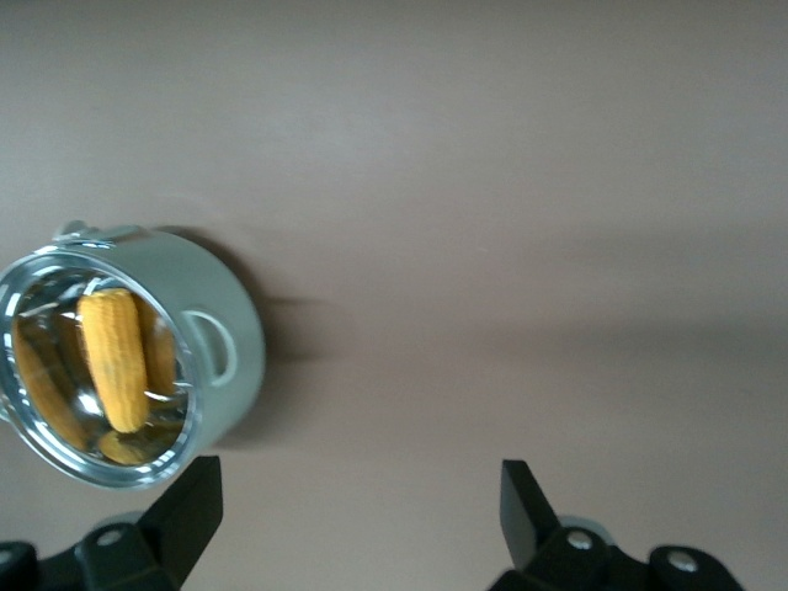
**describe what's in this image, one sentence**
A pale green pot with a shiny metal interior and a yellow corn cob inside sits on a plain light surface, with two black gripper fingers at the bottom edge.

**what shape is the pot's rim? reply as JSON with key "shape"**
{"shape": "round"}

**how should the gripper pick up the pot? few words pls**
By a side handle, keeping it level

**Horizontal alignment with the pot seen at (228,351) requires moving which way, left or right?**
Left.

**What's the forward offset of the pot seen at (228,351) from the fingertips along the tool axis?**
288 millimetres.

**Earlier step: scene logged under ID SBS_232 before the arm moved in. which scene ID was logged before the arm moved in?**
The logged scene ID was SBS_232.

